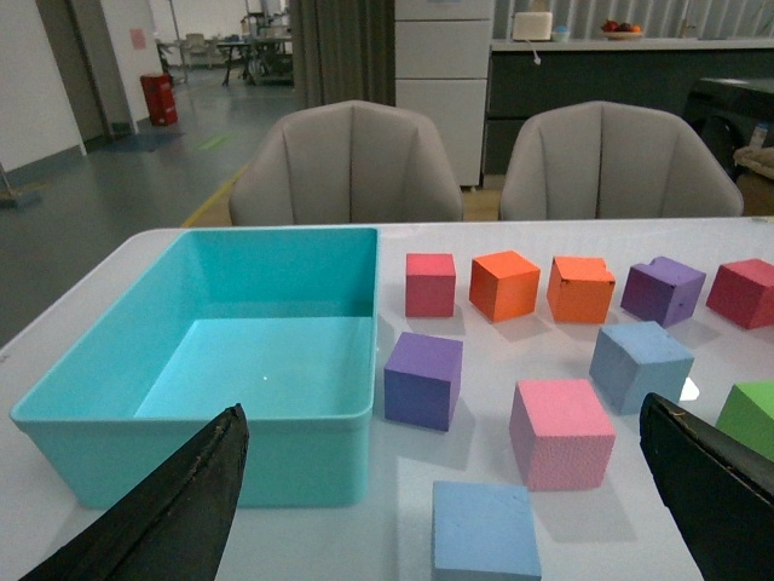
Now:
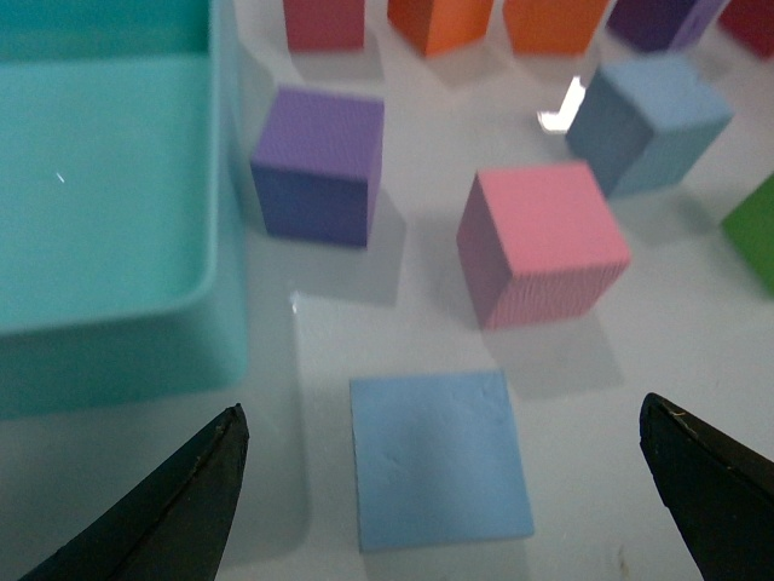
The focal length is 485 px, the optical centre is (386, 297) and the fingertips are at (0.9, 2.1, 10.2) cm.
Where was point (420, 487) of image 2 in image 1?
[471, 540]
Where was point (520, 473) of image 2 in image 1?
[534, 542]
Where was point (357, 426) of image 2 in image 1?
[436, 507]
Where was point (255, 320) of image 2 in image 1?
[372, 470]
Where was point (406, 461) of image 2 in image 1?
[464, 526]
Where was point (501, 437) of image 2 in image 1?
[523, 522]
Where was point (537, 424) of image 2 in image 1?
[565, 556]
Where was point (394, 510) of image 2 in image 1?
[455, 550]
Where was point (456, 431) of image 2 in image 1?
[495, 515]
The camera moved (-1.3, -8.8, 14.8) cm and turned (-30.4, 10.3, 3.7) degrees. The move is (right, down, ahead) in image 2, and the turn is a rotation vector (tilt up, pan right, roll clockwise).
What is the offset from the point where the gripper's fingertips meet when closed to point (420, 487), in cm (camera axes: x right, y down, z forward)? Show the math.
Match in image 1: (471, 540)
Lens distortion: small
Corrected for the turn = (471, 540) rotated by (30.4, -10.3, -3.7) degrees = (383, 261)
Parallax in y = 261 - 487 = -226 px
Pixels from centre = 261 - 297 = -36 px
Depth = (focal length * move down - pixels from centre * move ahead) / parallax = (485 * (-8.8) - (-36) * 14.8) / (-226) = (-4268 - (-532.8)) / (-226) = -3735.2 / (-226) = 16.5 cm
Right of the camera = (x - centre x) * depth / focal length = (420 - 386) * 16.5 / 485 = 1.2 cm
Down from the camera = (y - centre y) * depth / focal length = (487 - 297) * 16.5 / 485 = 6.5 cm
From the fingertips = (right, down, depth) - fingertips = (1.2, 6.5, 16.5) - (0.9, 2.1, 10.2) = (0.3, 4.4, 6.3) cm
Would closing now pinch that exact spot? no
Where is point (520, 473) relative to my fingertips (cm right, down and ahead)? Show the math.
Match in image 1: (534, 542)
Lens distortion: small
Corrected for the turn = (534, 542) rotated by (30.4, -10.3, -3.7) degrees = (437, 257)
Parallax in y = 257 - 473 = -216 px
Pixels from centre = 257 - 297 = -40 px
Depth = (focal length * move down - pixels from centre * move ahead) / parallax = (485 * (-8.8) - (-40) * 14.8) / (-216) = (-4268 - (-592)) / (-216) = -3676 / (-216) = 17.0 cm
Right of the camera = (x - centre x) * depth / focal length = (520 - 386) * 17.0 / 485 = 4.7 cm
Down from the camera = (y - centre y) * depth / focal length = (473 - 297) * 17.0 / 485 = 6.2 cm
From the fingertips = (right, down, depth) - fingertips = (4.7, 6.2, 17.0) - (0.9, 2.1, 10.2) = (3.8, 4.1, 6.8) cm
Would closing now pinch that exact spot? no
